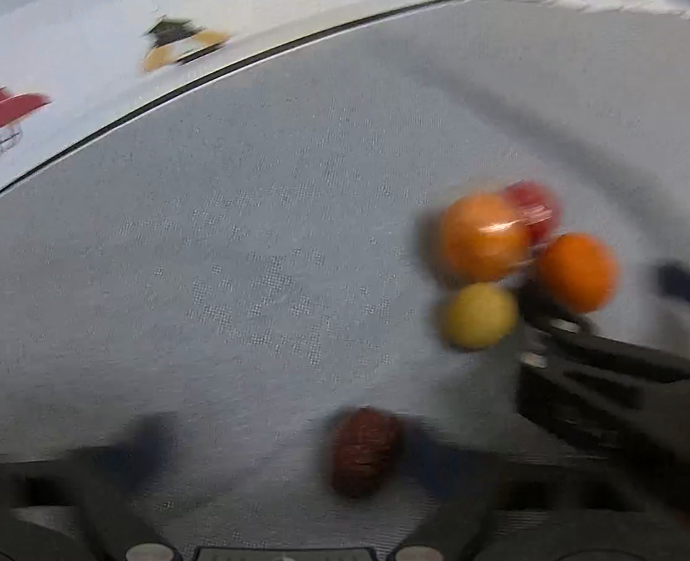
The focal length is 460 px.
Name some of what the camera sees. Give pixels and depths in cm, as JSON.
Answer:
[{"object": "dark red fruit", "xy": [366, 460], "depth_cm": 13.8}]

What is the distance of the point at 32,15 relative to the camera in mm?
224

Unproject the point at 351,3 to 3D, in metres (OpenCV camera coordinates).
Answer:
(0.010, -0.203, 0.292)

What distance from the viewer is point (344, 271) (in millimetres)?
187

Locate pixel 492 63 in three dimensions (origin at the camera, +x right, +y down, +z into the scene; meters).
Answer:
(0.101, -0.144, 0.270)

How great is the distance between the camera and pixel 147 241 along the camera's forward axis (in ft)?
0.607

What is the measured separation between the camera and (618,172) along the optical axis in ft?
0.758

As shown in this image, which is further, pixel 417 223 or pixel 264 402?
pixel 417 223

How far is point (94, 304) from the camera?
0.168m

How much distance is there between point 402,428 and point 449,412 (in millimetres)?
20

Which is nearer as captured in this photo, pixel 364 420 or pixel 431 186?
pixel 364 420

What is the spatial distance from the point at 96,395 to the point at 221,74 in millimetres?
194

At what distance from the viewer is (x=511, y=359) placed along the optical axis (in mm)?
174

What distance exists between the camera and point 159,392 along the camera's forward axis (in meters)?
0.153

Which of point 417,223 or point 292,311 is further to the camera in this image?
point 417,223

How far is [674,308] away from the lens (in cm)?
19.1

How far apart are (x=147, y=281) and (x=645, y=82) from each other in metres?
0.405

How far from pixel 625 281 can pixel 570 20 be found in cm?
29.7
